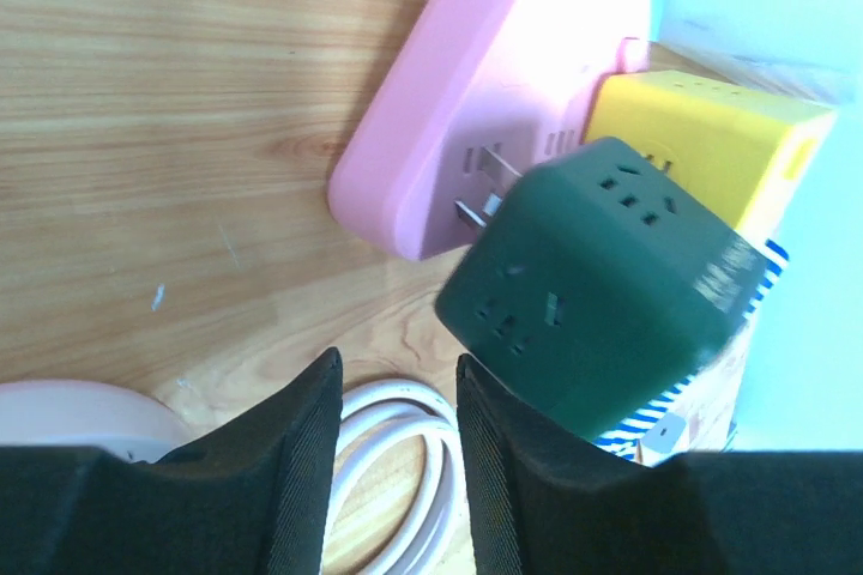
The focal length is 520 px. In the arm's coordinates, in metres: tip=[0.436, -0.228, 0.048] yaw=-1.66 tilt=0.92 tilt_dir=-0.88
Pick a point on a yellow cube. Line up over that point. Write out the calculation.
Yellow cube: pixel (731, 137)
Going straight down, the gripper lands at: (328, 326)
Gap right in the picture ≈ 0.086 m
Gap up in the picture ≈ 0.063 m
Picture right, in the arm's axes = (cos(yaw), sin(yaw)) = (cos(-1.66), sin(-1.66)) = (-0.089, -0.996)
Picture up, in the arm's axes = (-sin(yaw), cos(yaw)) = (0.996, -0.089)
Move = gap right × picture right + gap up × picture up = 0.086 × (-0.089, -0.996) + 0.063 × (0.996, -0.089) = (0.055, -0.091) m
Goal = tip + move = (0.436, -0.228) + (0.055, -0.091) = (0.491, -0.319) m
Length of the move = √(0.055² + (-0.091)²) = 0.106 m
Already lined up (within 0.02 m)? 0.106 ≥ 0.02, so no
